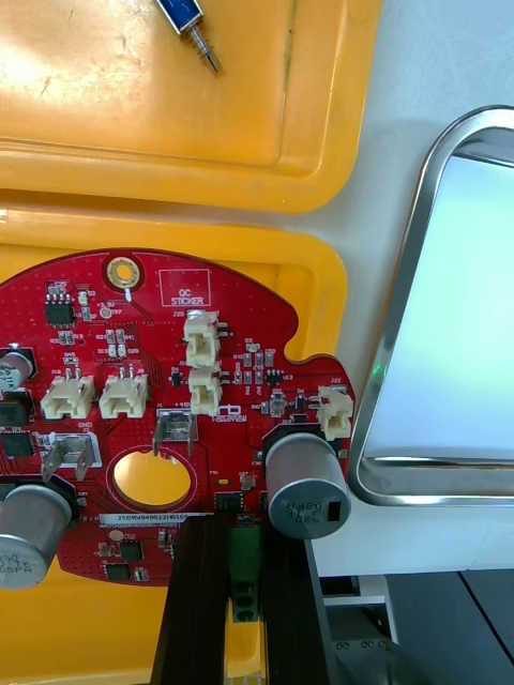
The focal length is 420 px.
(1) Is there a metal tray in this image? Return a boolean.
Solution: True
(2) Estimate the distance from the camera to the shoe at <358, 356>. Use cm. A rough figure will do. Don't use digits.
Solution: Shoe not visible.
